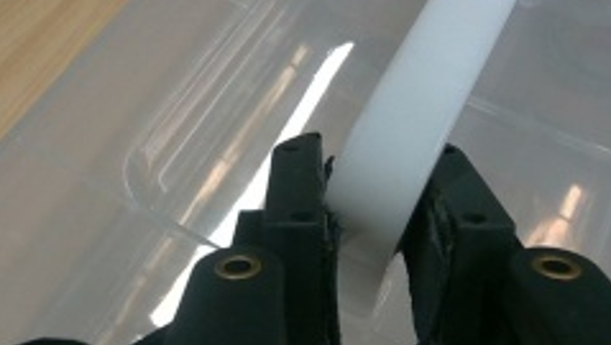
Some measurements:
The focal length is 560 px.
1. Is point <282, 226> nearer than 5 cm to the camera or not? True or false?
false
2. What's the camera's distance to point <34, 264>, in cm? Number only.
30.2
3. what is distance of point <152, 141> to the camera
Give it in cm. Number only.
33.7
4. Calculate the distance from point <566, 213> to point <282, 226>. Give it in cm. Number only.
28.1
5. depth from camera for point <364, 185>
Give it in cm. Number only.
9.6
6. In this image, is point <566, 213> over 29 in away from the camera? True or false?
false
